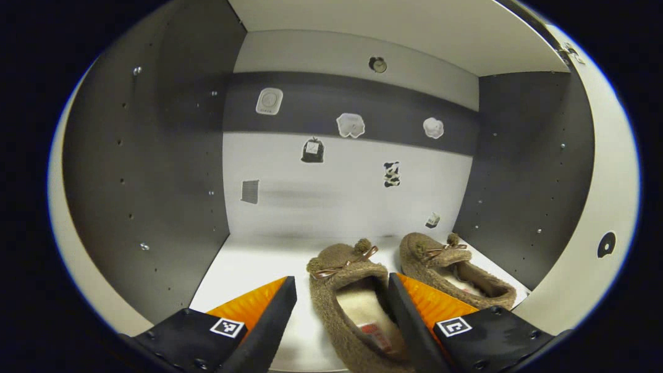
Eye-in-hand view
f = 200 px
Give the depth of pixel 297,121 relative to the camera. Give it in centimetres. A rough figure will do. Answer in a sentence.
Pixel 297,121 has a depth from the camera of 31 centimetres.

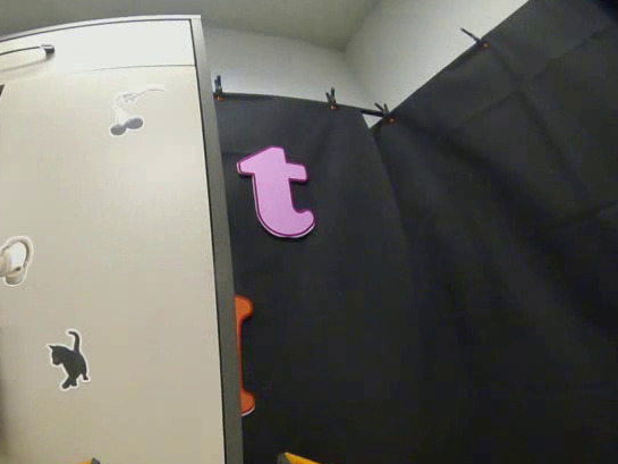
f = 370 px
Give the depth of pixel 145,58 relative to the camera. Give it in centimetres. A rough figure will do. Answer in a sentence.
Pixel 145,58 has a depth from the camera of 40 centimetres.

